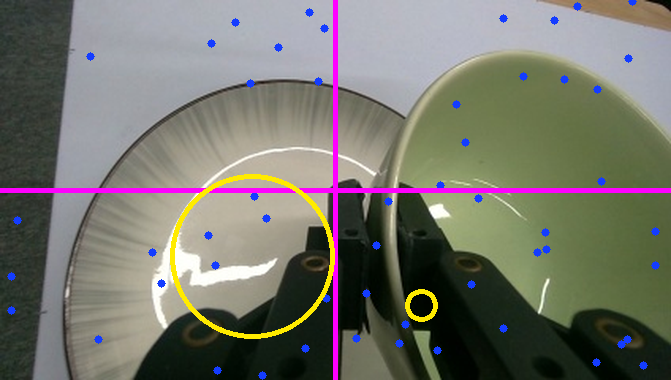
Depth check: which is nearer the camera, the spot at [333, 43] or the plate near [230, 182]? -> The plate near [230, 182].
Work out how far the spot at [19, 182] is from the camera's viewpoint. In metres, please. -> 0.636 meters.
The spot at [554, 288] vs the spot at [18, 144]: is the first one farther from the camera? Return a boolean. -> False
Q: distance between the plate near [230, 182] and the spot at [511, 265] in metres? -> 0.131 meters.
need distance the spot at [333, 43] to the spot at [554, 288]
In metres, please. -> 0.189 meters.
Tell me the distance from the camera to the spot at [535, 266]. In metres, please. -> 0.144 meters.
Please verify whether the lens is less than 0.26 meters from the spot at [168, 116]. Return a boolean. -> True
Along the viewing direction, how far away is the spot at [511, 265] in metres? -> 0.145 meters.
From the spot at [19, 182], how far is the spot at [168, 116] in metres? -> 0.721 meters.
